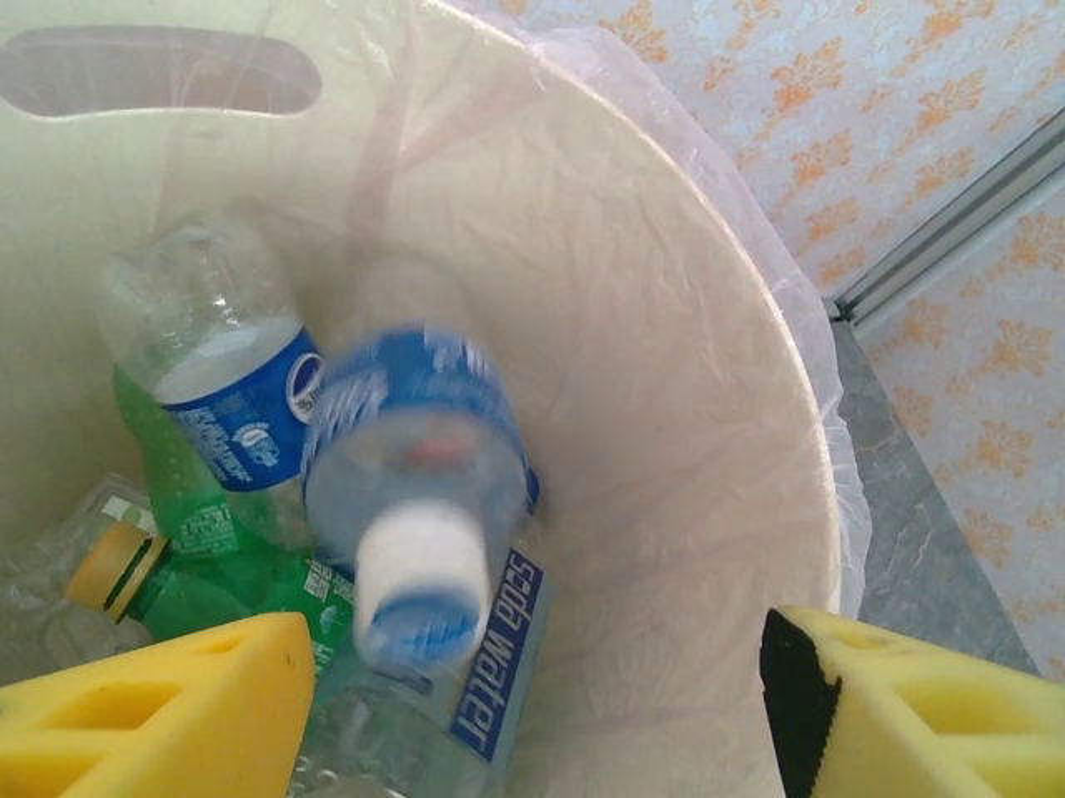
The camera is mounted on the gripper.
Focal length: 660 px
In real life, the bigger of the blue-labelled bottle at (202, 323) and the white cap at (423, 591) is the blue-labelled bottle.
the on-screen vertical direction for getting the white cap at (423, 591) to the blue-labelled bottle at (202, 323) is up
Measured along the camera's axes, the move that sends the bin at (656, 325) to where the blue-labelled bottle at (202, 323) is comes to 15.4 centimeters to the left, 0.2 centimeters up and 0.8 centimeters forward.
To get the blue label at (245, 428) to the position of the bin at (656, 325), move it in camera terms 13.8 centimeters to the right, 3.4 centimeters up and 0.6 centimeters back.
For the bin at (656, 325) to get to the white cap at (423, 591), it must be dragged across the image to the left.
